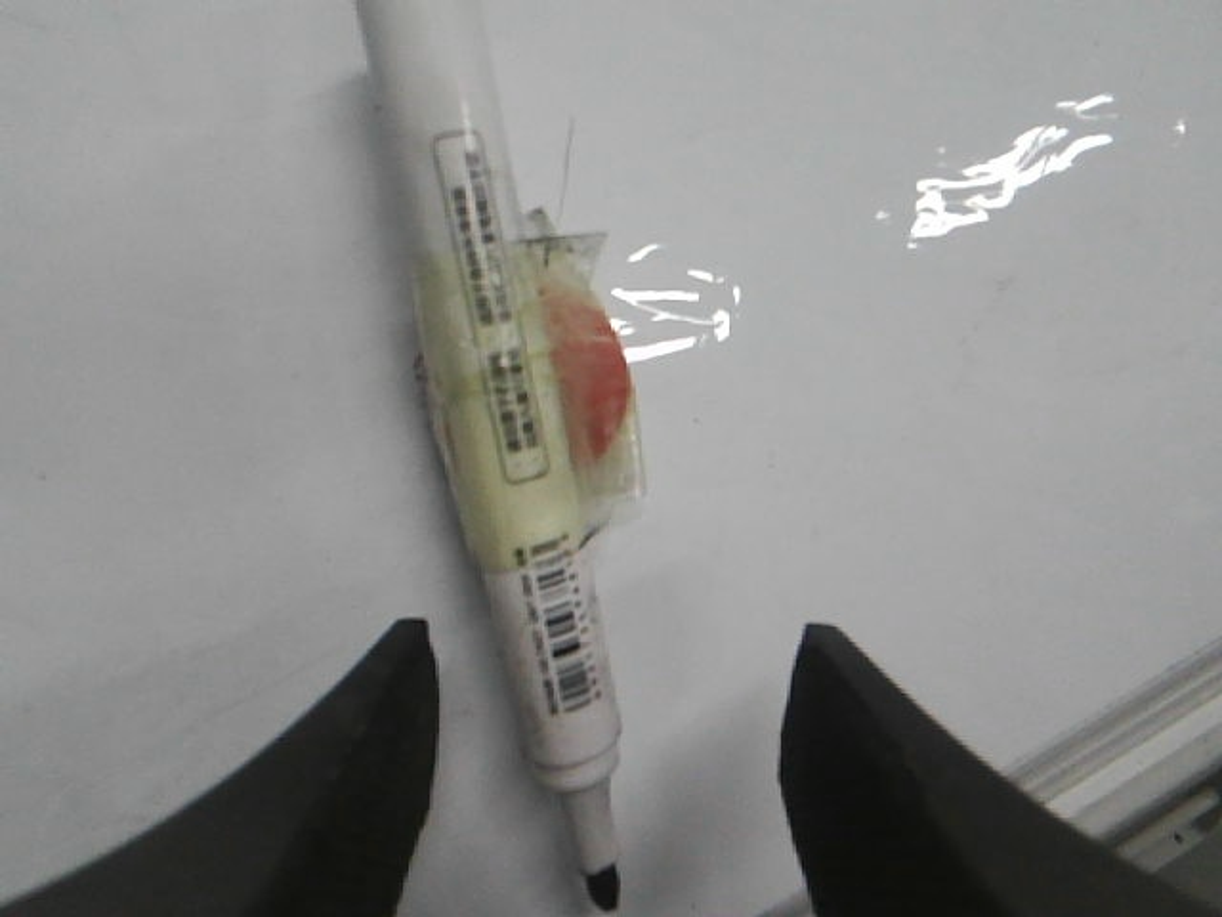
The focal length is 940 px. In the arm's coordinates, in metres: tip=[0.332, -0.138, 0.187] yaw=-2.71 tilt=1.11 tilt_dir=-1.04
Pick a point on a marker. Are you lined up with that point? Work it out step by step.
Marker: pixel (499, 405)
Spot straight below the gripper: (631, 765)
Offset right in the image: about -0.012 m
Offset up in the image: about 0.029 m
Image right, in the arm's axes = (cos(yaw), sin(yaw)) = (cos(-2.71), sin(-2.71)) = (-0.908, -0.418)
Image up, in the arm's axes = (-sin(yaw), cos(yaw)) = (0.418, -0.908)
Move = offset right * image right + offset up * image up = -0.012 * (-0.908, -0.418) + 0.029 * (0.418, -0.908) = (0.023, -0.021) m
New position = tip + move = (0.332, -0.138) + (0.023, -0.021) = (0.355, -0.159) m
Length of the move = sqrt(0.023^2 + (-0.021)^2) = 0.031 m
Lined up (within 0.02 m)? 0.031 >= 0.02, so no
